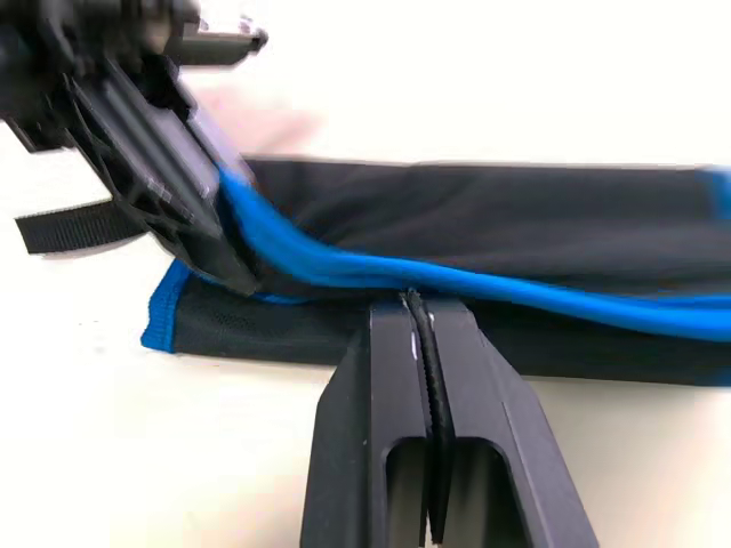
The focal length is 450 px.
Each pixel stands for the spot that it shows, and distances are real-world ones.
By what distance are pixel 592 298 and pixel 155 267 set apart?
0.446 feet

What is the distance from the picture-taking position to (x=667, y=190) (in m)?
0.144

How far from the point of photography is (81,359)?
0.472 feet

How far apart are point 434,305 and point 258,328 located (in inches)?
2.86

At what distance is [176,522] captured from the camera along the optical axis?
120mm

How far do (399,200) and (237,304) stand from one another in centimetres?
6.1

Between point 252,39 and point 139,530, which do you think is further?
point 252,39

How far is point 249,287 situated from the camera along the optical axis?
0.129 meters

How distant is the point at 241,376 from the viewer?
13.8 cm

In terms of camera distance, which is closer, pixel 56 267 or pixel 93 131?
pixel 93 131

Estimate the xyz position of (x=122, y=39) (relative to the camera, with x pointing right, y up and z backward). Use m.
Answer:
(-0.065, 0.063, -0.120)

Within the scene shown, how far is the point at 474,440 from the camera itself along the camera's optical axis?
0.057m

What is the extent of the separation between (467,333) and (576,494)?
2.7 centimetres

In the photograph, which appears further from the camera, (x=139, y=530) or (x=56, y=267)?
(x=56, y=267)

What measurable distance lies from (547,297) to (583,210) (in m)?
0.057

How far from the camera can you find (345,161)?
158mm

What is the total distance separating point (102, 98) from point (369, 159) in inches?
3.55

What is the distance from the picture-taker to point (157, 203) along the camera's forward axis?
0.117m

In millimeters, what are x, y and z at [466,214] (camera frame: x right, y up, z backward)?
(32, 18, -141)

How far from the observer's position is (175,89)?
0.136 metres

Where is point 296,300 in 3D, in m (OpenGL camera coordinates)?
(-0.020, -0.009, -0.135)
